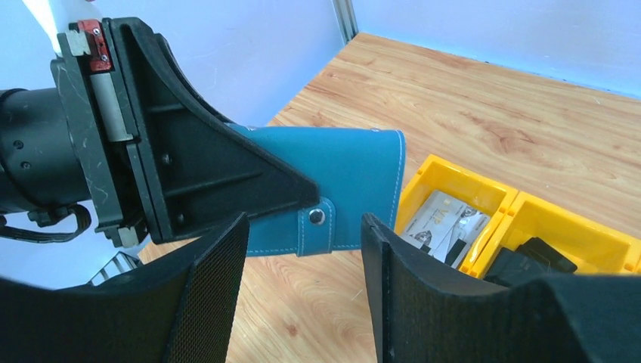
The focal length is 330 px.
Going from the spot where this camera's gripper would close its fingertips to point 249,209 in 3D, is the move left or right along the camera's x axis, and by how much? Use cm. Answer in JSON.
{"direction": "left", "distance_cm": 3.0}

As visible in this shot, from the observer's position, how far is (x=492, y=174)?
0.494m

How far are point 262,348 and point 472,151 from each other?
1.445 feet

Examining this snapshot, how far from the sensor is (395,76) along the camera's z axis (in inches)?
26.48

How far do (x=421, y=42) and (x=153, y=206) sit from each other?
707 millimetres

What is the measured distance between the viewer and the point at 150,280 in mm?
74

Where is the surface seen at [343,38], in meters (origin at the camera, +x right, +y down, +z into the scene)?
(0.066, -0.357, 0.823)

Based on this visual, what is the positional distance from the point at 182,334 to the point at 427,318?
2.21 inches

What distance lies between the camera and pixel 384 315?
0.096 meters

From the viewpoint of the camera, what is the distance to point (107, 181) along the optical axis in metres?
0.134

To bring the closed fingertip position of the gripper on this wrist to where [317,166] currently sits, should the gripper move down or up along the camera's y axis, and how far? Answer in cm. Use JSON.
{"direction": "up", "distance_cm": 2.7}

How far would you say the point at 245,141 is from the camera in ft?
0.528

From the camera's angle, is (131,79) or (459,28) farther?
(459,28)

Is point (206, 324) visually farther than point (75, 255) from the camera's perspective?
No

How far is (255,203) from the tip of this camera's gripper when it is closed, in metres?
0.036

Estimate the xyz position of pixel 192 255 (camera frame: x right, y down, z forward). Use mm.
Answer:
(-36, 22, 94)

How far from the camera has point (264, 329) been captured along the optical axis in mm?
472

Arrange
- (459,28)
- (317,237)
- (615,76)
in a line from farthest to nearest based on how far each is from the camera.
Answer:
(459,28)
(615,76)
(317,237)

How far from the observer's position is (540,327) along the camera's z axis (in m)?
0.035

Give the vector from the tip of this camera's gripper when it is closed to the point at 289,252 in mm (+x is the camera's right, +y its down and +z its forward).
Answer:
(-10, 23, 41)

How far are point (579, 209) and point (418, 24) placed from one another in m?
0.463

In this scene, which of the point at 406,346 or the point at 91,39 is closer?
the point at 406,346

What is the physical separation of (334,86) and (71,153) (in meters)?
0.621

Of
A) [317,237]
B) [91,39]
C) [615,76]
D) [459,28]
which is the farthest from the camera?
[459,28]

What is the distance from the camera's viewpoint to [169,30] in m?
0.529

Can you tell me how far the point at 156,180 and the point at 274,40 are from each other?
24.07 inches

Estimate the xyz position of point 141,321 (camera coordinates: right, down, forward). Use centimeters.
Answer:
(-3.2, 2.6, 5.9)
